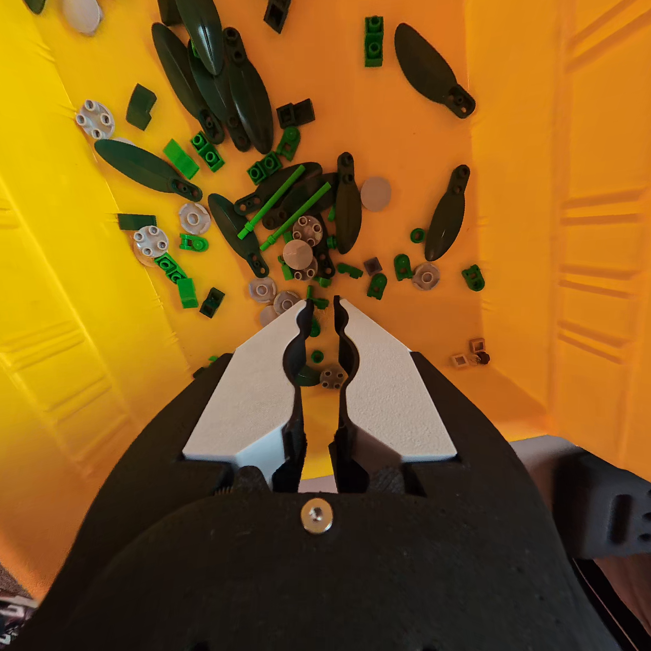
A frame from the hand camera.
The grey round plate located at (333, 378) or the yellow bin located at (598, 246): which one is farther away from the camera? The grey round plate, I'd say.
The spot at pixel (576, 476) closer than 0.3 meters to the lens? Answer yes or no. yes
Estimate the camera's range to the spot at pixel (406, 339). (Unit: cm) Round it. Looks like 17 centimeters.
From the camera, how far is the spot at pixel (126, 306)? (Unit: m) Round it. 0.14 meters or so.
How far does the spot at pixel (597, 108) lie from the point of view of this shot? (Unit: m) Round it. The spot at pixel (597, 108) sits about 0.08 meters away.
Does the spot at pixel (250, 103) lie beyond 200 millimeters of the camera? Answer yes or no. no
